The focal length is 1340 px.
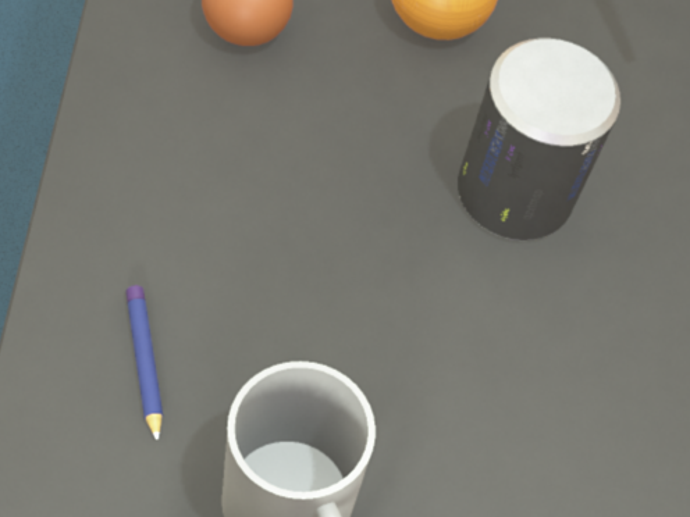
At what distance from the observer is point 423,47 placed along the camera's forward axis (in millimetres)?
879

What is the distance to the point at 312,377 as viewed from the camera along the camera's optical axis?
65.4 cm

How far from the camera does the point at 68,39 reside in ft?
6.300

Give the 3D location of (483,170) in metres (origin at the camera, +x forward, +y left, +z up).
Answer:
(0.771, -0.080, 0.051)

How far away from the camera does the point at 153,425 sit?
719 millimetres

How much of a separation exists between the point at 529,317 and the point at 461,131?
137 millimetres

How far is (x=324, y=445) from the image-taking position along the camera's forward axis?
0.715m

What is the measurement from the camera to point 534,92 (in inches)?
28.74

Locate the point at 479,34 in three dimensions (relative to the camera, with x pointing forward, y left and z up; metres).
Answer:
(0.890, -0.090, 0.150)

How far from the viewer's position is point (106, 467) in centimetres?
71.2

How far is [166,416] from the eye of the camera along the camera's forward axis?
0.730 m

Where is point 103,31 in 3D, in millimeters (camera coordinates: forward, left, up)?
(857, 154, 145)

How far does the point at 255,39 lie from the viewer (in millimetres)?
836
